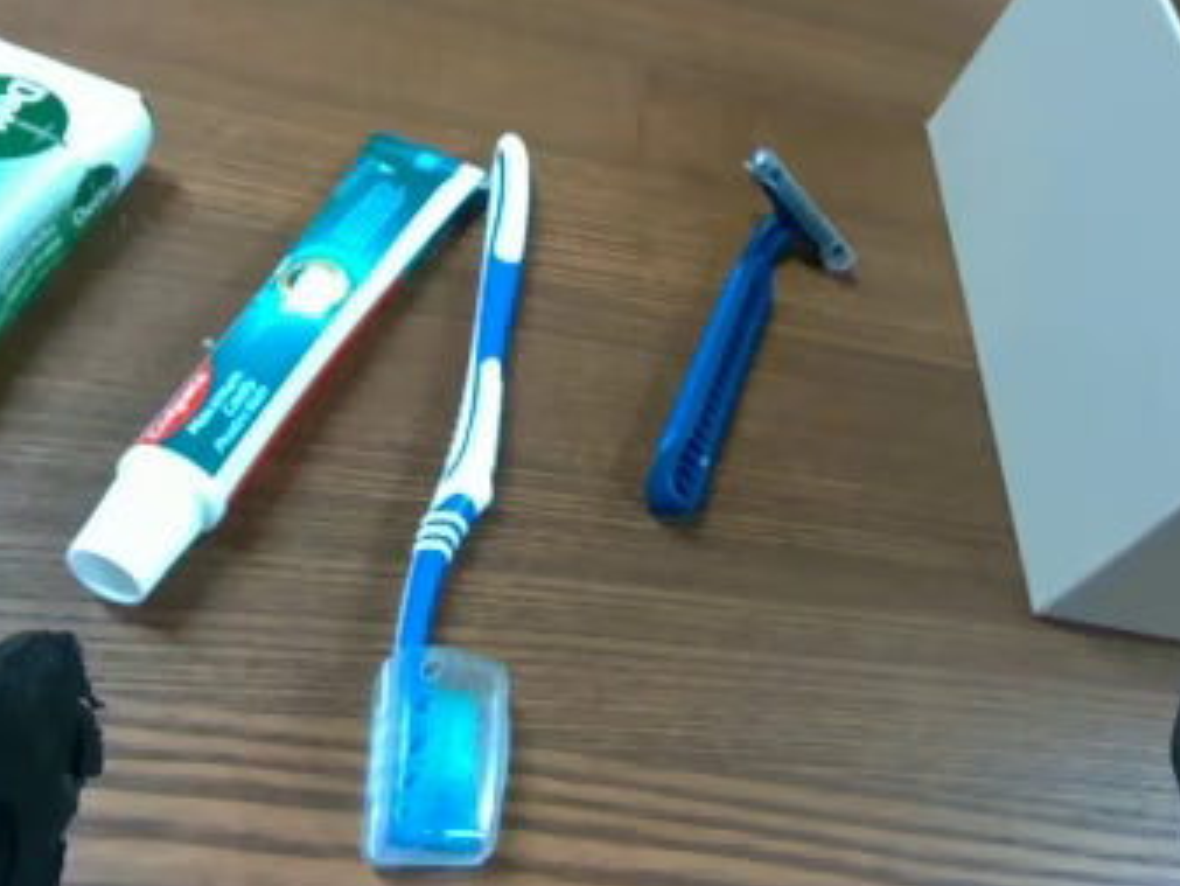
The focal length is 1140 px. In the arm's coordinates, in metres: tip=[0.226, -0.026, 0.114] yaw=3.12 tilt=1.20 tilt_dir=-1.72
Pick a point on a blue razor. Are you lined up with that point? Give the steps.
Blue razor: at (796, 225)
Spot straight below the gripper: below the picture
Error right in the picture: about 0.086 m
Error up in the picture: about 0.194 m
Picture right, in the arm's axes = (cos(yaw), sin(yaw)) = (cos(3.12), sin(3.12)) = (-1.000, 0.022)
Picture up, in the arm's axes = (-sin(yaw), cos(yaw)) = (-0.022, -1.000)
Move = error right * picture right + error up * picture up = 0.086 * (-1.000, 0.022) + 0.194 * (-0.022, -1.000) = (-0.090, -0.192) m
Target = tip + move = (0.226, -0.026) + (-0.090, -0.192) = (0.136, -0.218) m
Distance to move = sqrt((-0.090)^2 + (-0.192)^2) = 0.212 m
Lined up (within 0.02 m)? 0.212 >= 0.02, so no
